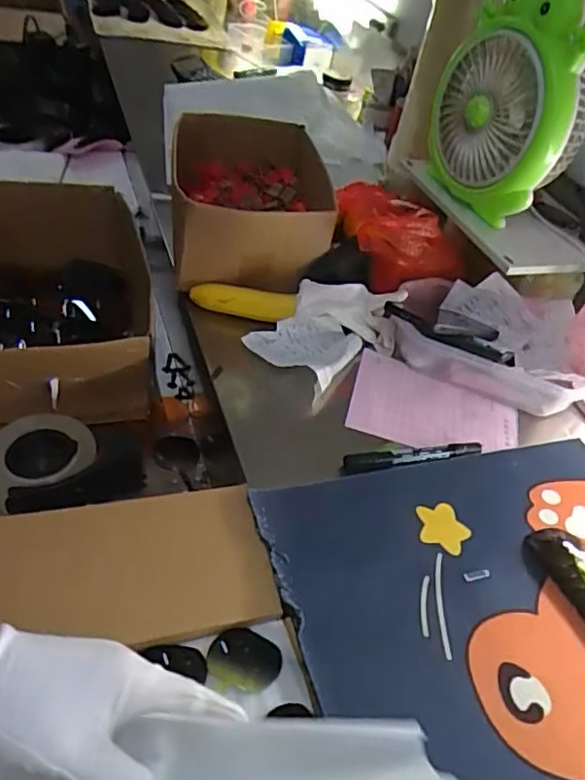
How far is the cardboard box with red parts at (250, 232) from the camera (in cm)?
93.7
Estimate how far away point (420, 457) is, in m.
0.661
